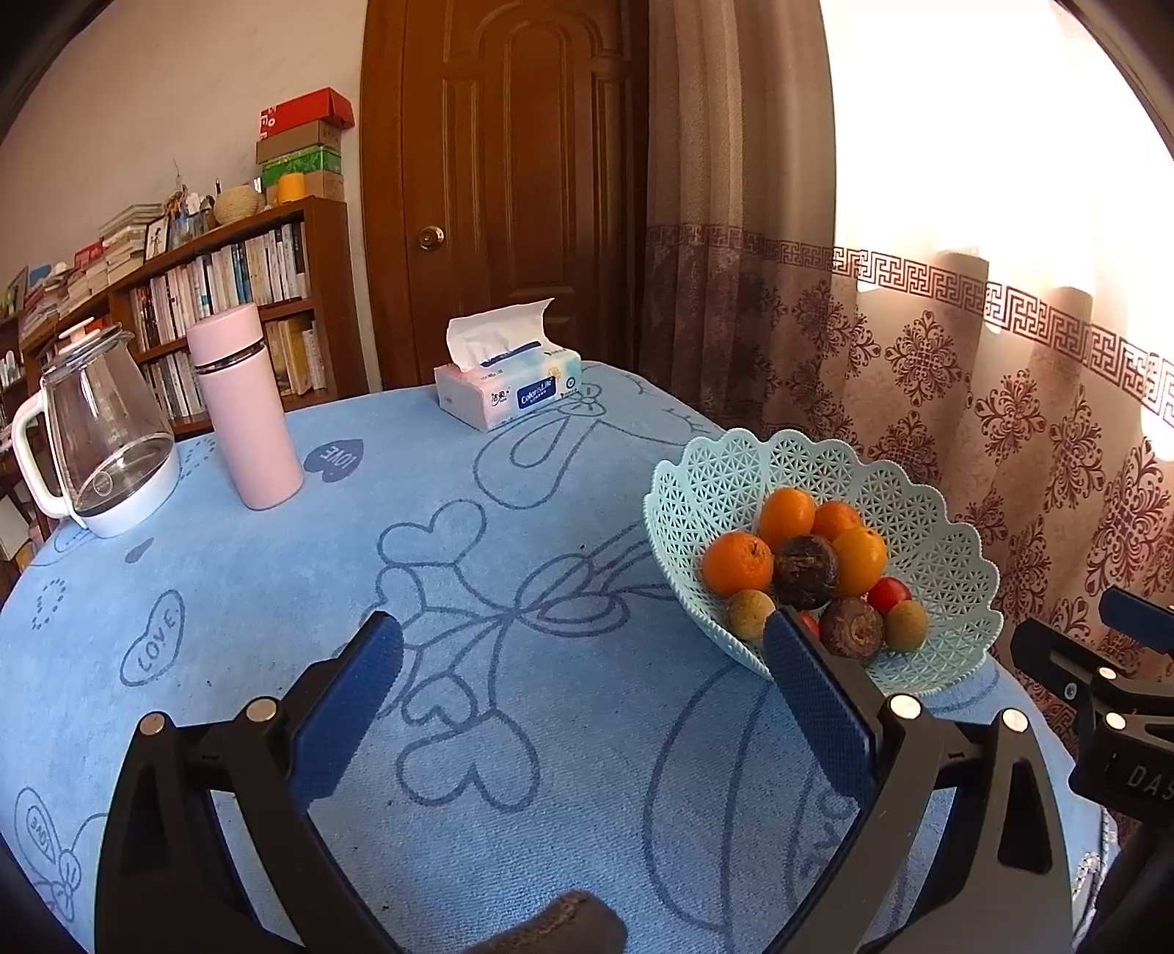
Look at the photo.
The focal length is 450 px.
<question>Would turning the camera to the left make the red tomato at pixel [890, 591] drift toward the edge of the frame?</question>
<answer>Yes</answer>
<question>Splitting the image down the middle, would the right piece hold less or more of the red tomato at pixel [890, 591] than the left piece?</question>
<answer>More</answer>
